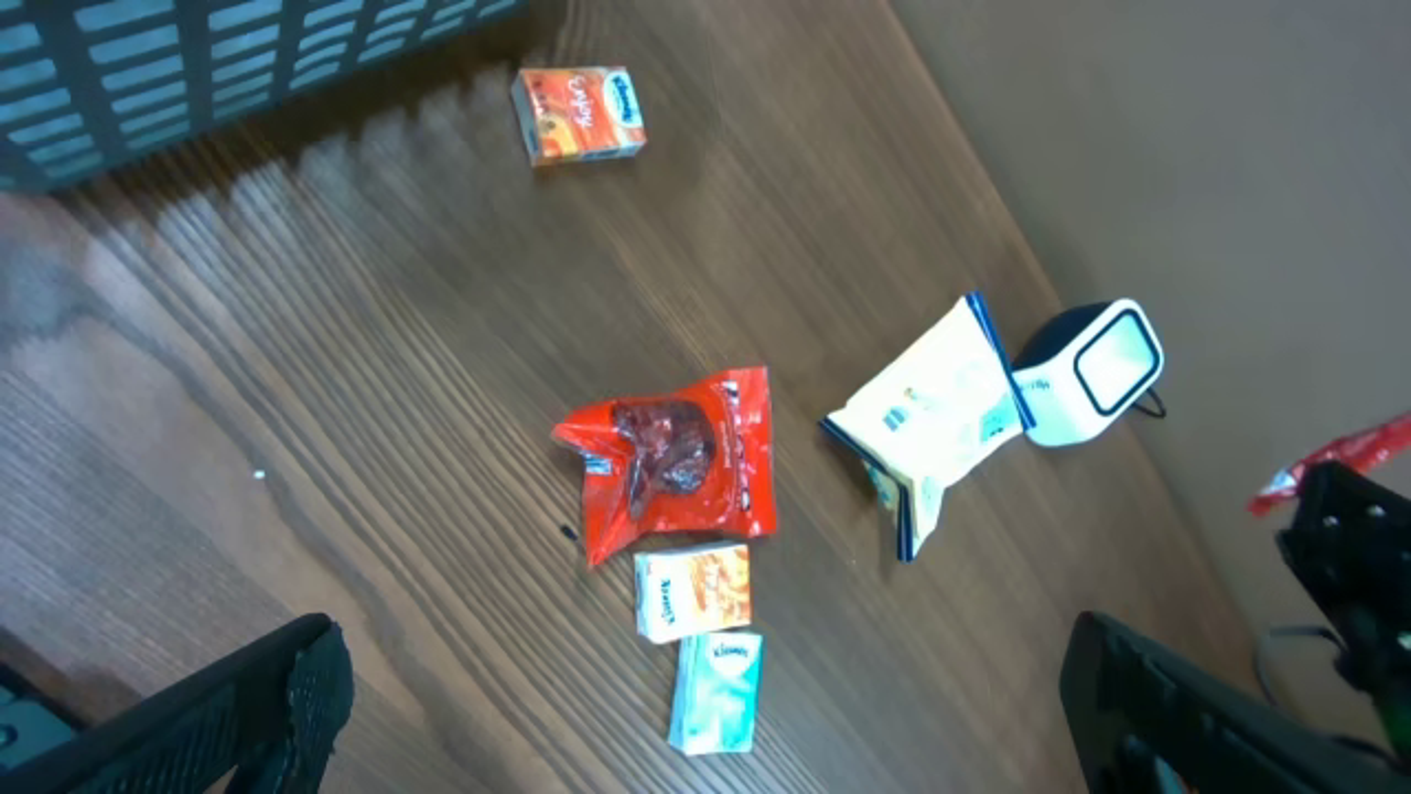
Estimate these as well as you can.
### Does the red snack bag seen at 677,448 need to move down or up in the image so that it reaches the small orange box seen at 576,102?
up

### Quick check: is the small orange box seen at 576,102 too wide for fingers that open to 3 cm?
yes

